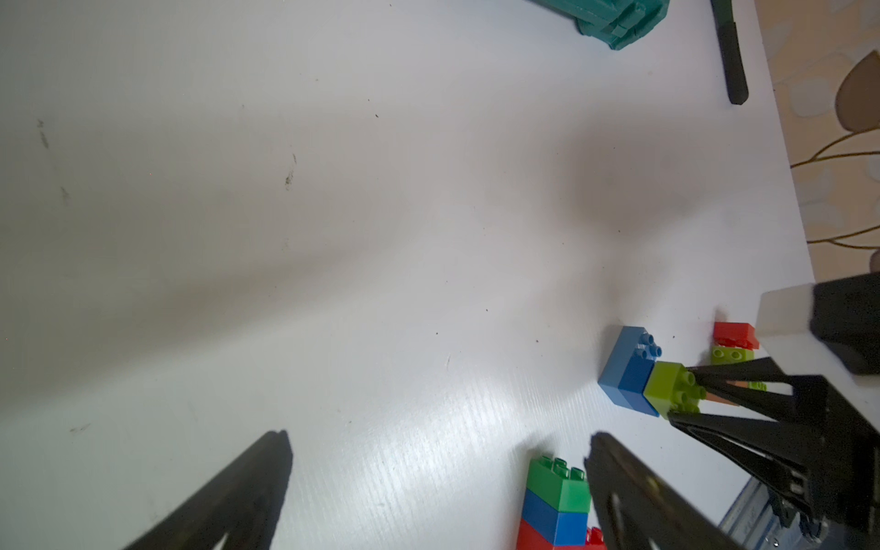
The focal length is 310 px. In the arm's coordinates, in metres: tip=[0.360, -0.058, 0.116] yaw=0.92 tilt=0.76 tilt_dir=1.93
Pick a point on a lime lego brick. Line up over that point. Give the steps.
Lime lego brick: pixel (673, 392)
Where the gripper would land: (363, 388)
Offset right in the picture ≈ 0.225 m
Offset up in the picture ≈ -0.015 m
Picture right, in the arm's axes = (cos(yaw), sin(yaw)) = (cos(0.92), sin(0.92)) = (0.606, 0.796)
Picture up, in the arm's axes = (-sin(yaw), cos(yaw)) = (-0.796, 0.606)
Move = offset right * picture right + offset up * picture up = 0.225 * (0.606, 0.796) + (-0.015) * (-0.796, 0.606) = (0.148, 0.170) m
New position = tip + move = (0.360, -0.058) + (0.148, 0.170) = (0.508, 0.112) m
Distance to move = sqrt(0.148^2 + 0.170^2) = 0.225 m
Lined up to begin with (within 0.02 m)? 0.225 >= 0.02, so no
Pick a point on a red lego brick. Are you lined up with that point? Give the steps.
Red lego brick: pixel (734, 335)
Where the gripper would land: (363, 388)
Offset right in the picture ≈ 0.420 m
Offset up in the picture ≈ 0.021 m
Picture right, in the arm's axes = (cos(yaw), sin(yaw)) = (cos(0.92), sin(0.92)) = (0.606, 0.796)
Picture up, in the arm's axes = (-sin(yaw), cos(yaw)) = (-0.796, 0.606)
Move = offset right * picture right + offset up * picture up = 0.420 * (0.606, 0.796) + 0.021 * (-0.796, 0.606) = (0.238, 0.347) m
New position = tip + move = (0.360, -0.058) + (0.238, 0.347) = (0.598, 0.289) m
Distance to move = sqrt(0.238^2 + 0.347^2) = 0.421 m
Lined up (within 0.02 m)? 0.421 >= 0.02, so no
